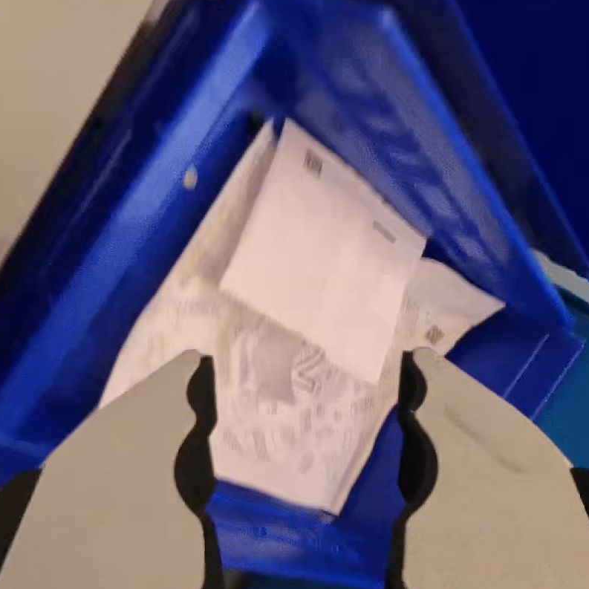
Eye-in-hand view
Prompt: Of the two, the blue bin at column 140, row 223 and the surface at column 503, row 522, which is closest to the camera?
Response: The surface at column 503, row 522.

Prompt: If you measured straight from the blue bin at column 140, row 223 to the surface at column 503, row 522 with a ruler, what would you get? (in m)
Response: 0.189 m.

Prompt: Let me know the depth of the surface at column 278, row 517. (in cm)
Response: 34.5 cm.

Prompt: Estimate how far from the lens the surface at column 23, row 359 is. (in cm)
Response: 22.8 cm.

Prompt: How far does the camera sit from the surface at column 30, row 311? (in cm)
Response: 24.0 cm.

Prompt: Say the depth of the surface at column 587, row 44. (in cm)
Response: 26.6 cm.

